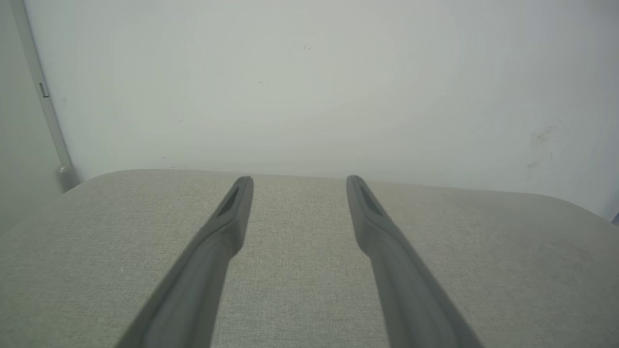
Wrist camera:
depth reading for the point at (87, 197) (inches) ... 14.0
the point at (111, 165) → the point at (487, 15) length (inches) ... 42.3
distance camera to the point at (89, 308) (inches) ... 7.9
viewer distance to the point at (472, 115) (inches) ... 25.4
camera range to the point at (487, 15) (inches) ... 21.4
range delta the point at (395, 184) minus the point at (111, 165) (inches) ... -7.0
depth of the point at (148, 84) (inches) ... 22.8
